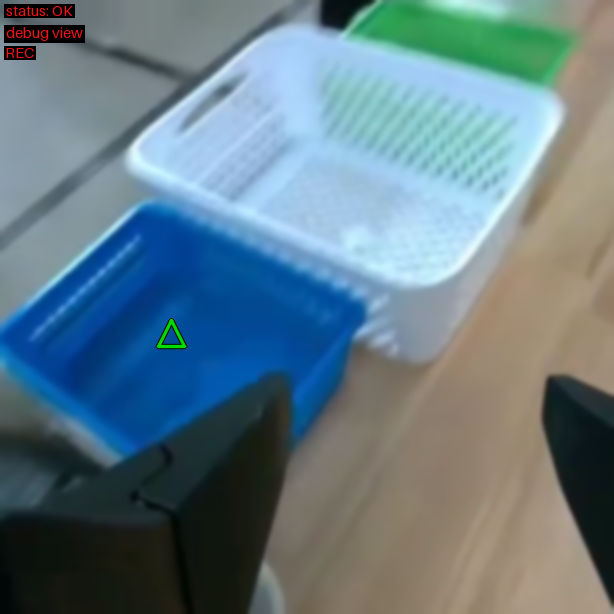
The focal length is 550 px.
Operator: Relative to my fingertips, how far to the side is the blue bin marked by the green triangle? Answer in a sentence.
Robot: The arm's lateral step to align the jaws with the blue bin marked by the green triangle is 13 cm left.
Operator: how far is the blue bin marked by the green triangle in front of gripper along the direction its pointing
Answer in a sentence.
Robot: Along the tool axis, the blue bin marked by the green triangle sits beyond the tool tip by 20 cm.
